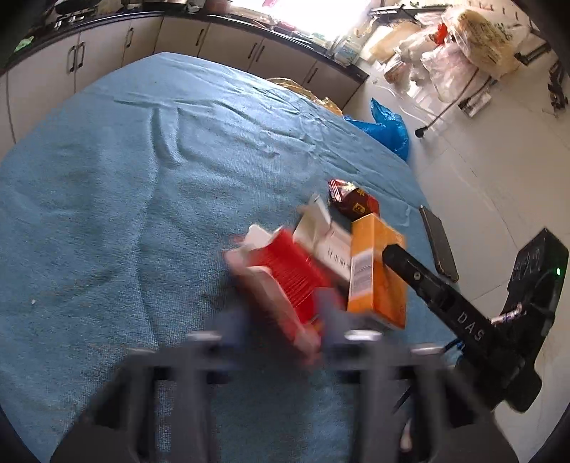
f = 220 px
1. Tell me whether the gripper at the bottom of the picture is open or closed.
It is open.
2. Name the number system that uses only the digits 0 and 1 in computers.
Binary
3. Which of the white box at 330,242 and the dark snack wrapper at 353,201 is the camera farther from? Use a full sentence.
For the white box at 330,242 versus the dark snack wrapper at 353,201, the deeper object is the dark snack wrapper.
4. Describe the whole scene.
A table covered with a blue cloth holds a small group of items, including a red and white packet, an orange box and a flat dark object. Dark, blurry gripper jaws are at the bottom, and a black mechanical part reaches in from the right. Behind the table are pale cupboards with a dark countertop, and plastic bags hang by a white wall.
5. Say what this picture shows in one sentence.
A few small packets and boxes sit on a blue-covered table in a kitchen-like room, seen from above a gripper.
